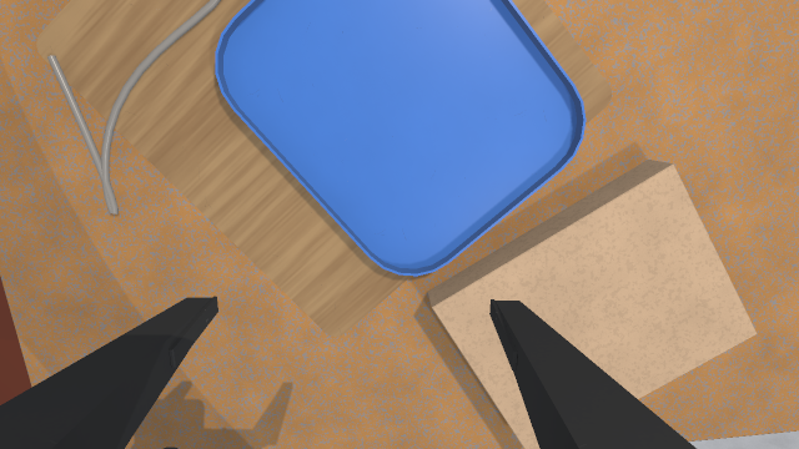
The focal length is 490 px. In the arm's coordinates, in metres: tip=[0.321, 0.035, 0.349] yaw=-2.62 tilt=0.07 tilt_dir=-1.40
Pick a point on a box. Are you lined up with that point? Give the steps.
Box: at (603, 291)
Where the gripper would land: (375, 171)
Error right in the picture ≈ 0.190 m
Error up in the picture ≈ -0.093 m
Picture right, in the arm's axes = (cos(yaw), sin(yaw)) = (cos(-2.62), sin(-2.62)) = (-0.867, -0.498)
Picture up, in the arm's axes = (-sin(yaw), cos(yaw)) = (0.498, -0.867)
Move = error right × picture right + error up × picture up = 0.190 × (-0.867, -0.498) + (-0.093) × (0.498, -0.867) = (-0.211, -0.014) m
Target = tip + move = (0.321, 0.035) + (-0.211, -0.014) = (0.110, 0.021) m
Distance to move = √((-0.211)² + (-0.014)²) = 0.211 m
Lined up (within 0.02 m)? 0.211 ≥ 0.02, so no
